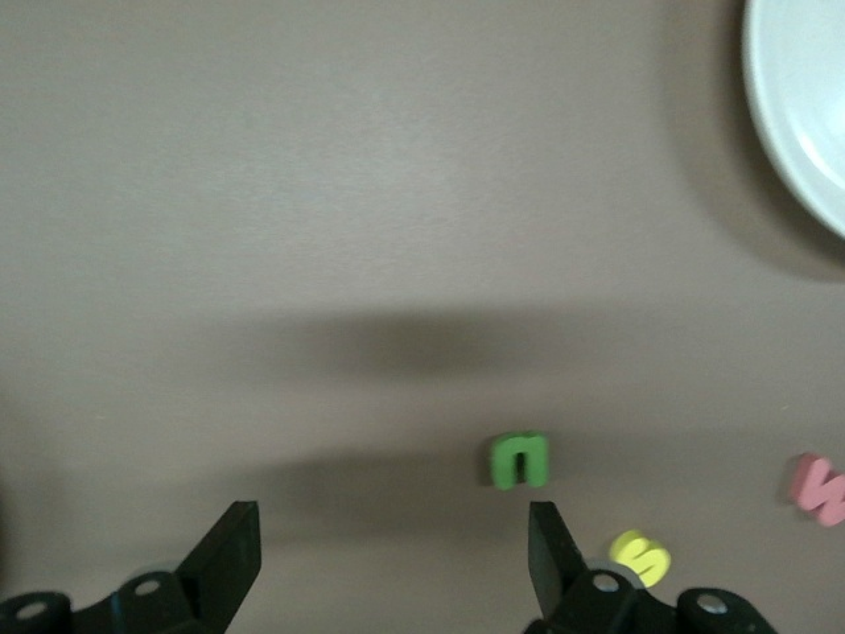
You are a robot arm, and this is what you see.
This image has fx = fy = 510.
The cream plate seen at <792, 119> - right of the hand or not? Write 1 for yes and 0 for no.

1

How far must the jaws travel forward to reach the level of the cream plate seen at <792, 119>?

6.4 centimetres

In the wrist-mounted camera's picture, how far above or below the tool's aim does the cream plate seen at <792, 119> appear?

up 14.3 centimetres

